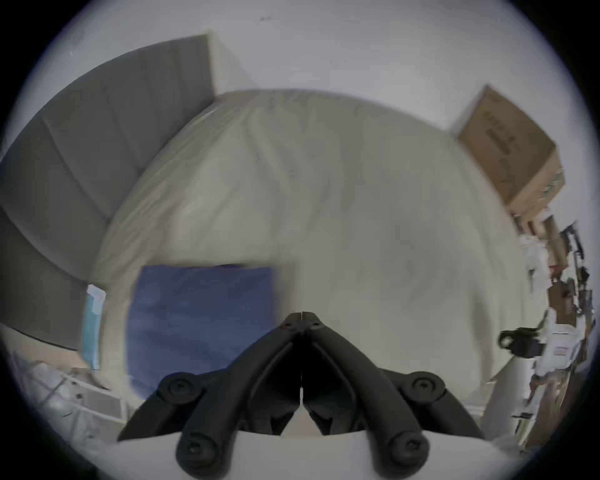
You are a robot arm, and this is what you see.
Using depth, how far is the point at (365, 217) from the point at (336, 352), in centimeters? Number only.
29.7
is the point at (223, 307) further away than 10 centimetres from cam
yes
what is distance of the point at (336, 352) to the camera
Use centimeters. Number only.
6.3
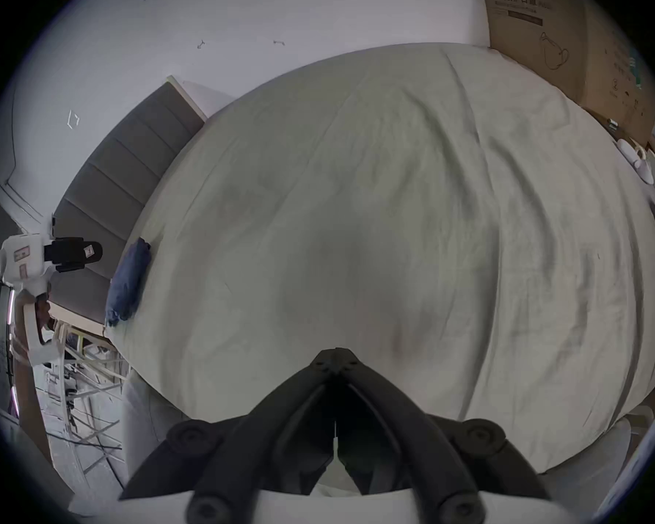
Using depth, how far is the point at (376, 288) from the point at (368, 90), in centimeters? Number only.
38.5
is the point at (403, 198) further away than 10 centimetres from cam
yes
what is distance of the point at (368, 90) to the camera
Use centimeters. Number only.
30.8
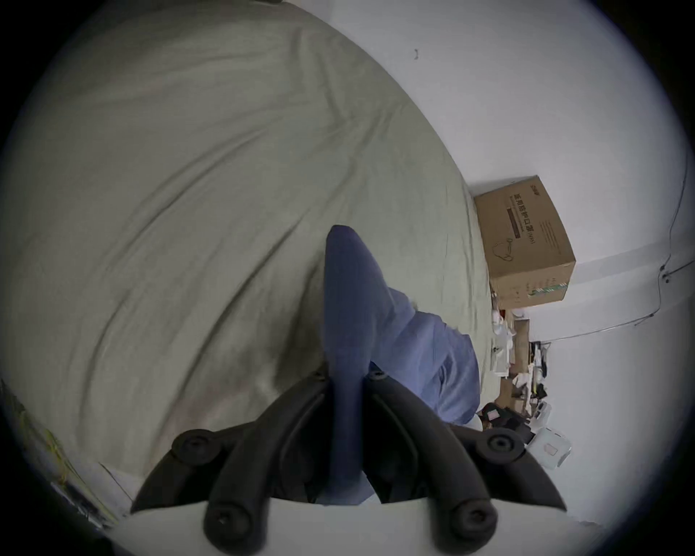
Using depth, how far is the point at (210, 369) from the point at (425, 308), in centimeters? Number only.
27.7
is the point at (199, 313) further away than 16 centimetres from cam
no
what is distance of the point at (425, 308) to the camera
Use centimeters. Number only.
29.1
